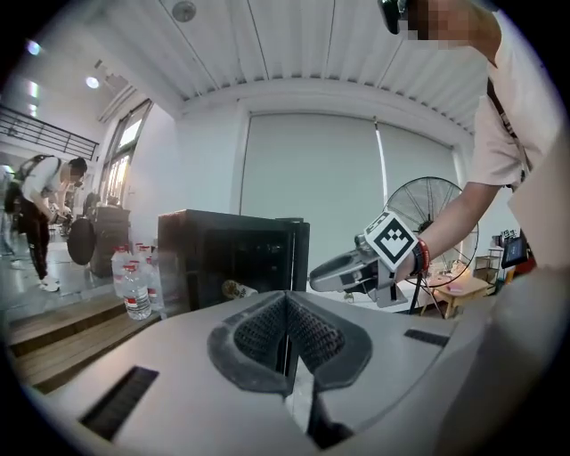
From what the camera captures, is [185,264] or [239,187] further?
[239,187]

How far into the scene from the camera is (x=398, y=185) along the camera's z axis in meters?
1.50

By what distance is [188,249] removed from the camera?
8.56 inches

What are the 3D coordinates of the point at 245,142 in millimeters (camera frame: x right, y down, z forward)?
(-543, -1185, 1683)

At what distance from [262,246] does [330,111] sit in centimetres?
221.8

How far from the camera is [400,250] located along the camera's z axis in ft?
0.53

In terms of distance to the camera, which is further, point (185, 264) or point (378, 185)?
point (378, 185)

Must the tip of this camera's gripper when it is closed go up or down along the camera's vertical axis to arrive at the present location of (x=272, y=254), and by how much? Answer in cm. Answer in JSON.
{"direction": "down", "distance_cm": 5.7}

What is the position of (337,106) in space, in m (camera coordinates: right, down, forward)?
(0.779, -1.739, 1.477)

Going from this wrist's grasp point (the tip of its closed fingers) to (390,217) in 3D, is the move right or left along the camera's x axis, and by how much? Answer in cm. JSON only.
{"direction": "right", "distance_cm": 15.3}

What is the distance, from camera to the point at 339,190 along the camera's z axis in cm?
158.5

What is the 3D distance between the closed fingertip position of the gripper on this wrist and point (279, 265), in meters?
0.43

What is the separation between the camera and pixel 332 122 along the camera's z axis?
1.60 m

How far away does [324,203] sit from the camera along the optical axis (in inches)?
63.06

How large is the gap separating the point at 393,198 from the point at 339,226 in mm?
850

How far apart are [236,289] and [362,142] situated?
7.308ft

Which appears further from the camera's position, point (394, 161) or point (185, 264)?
point (394, 161)

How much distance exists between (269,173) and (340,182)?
36.18 inches

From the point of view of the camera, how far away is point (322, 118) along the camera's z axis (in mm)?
1611

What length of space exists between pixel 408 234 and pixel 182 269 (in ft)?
1.28

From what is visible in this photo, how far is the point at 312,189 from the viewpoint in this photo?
1618 mm

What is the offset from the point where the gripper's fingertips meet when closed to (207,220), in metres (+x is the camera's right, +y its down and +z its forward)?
(-0.166, -0.066, 0.145)

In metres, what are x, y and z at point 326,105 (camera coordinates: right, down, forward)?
(0.611, -1.748, 1.499)

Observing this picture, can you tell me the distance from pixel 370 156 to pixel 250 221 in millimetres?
1998

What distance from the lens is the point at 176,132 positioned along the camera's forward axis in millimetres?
1586
